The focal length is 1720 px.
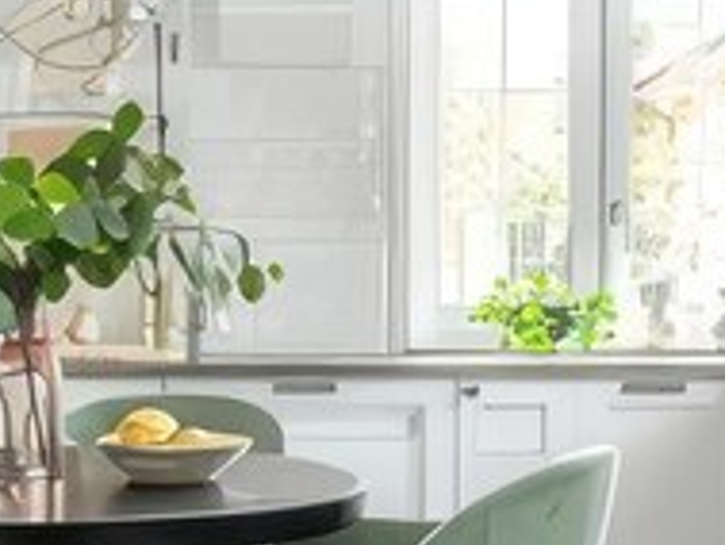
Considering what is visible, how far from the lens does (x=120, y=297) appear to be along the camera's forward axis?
4.78 m

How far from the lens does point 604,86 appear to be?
16.2ft

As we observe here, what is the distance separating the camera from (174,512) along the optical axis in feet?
6.97

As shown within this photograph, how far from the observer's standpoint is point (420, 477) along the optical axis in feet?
14.2

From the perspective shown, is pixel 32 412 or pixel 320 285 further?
pixel 320 285

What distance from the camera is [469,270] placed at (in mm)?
4916

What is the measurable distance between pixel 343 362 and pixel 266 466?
1.59 metres

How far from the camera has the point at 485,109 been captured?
4.93m

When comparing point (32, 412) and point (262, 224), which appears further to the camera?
point (262, 224)

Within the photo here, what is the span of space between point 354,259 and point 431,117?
49 cm

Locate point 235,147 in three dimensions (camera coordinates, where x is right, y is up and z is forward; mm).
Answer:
(-345, 337, 4689)

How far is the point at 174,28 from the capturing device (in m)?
4.66

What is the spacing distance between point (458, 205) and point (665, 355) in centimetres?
70

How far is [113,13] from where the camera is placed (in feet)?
10.9

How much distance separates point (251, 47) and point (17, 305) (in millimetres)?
2314

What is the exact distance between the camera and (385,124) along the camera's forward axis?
475 centimetres

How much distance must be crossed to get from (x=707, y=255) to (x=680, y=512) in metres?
0.91

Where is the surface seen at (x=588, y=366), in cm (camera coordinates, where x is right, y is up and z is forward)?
(55, -24, 434)

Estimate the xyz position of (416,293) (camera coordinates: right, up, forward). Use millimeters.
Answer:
(146, -61, 4888)

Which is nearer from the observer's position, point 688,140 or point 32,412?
point 32,412

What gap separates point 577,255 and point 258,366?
3.61 ft
